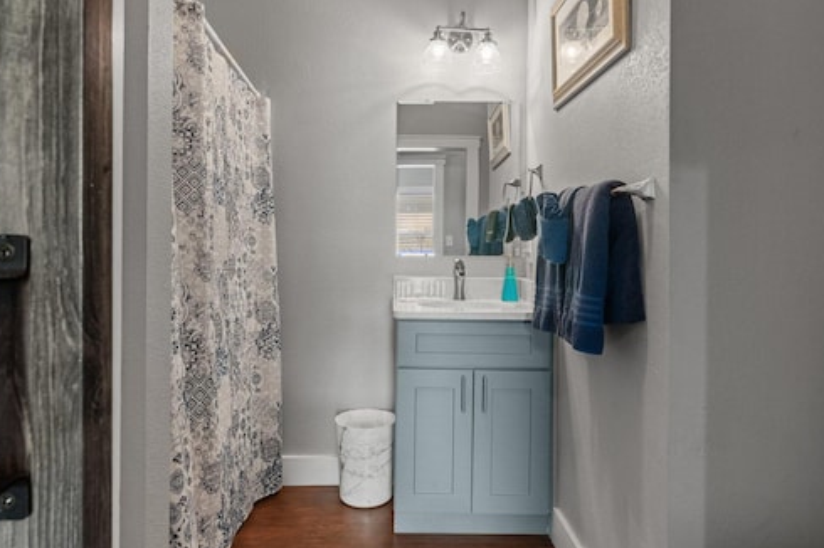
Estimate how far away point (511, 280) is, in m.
2.67
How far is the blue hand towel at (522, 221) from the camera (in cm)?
231.1
